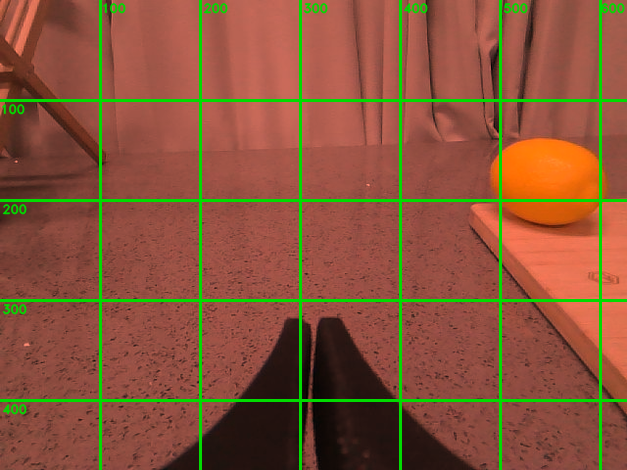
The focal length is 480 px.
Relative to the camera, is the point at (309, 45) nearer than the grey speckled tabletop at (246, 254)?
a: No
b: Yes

a

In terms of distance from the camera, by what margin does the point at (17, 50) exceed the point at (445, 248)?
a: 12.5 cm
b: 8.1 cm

a

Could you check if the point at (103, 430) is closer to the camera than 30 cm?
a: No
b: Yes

b

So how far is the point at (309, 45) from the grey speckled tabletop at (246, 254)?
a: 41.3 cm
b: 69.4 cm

a

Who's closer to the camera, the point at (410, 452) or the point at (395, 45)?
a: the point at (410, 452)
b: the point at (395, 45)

a

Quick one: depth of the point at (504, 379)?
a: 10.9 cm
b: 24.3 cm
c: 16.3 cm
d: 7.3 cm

b

